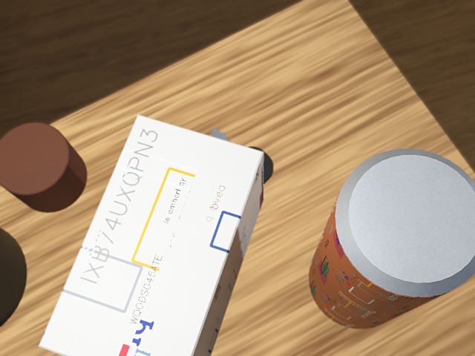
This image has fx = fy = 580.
Euclidean the box at pixel column 161, row 248–the can at pixel column 395, row 238: 10.6 centimeters
depth at the cylinder at pixel column 41, row 167: 31.5 centimeters
distance camera to the spot at pixel column 82, row 213: 34.3 centimeters
the can at pixel column 395, row 238 compared to the box at pixel column 161, row 248, nearer: The can
measured depth of the spot at pixel column 89, row 268: 25.4 centimeters
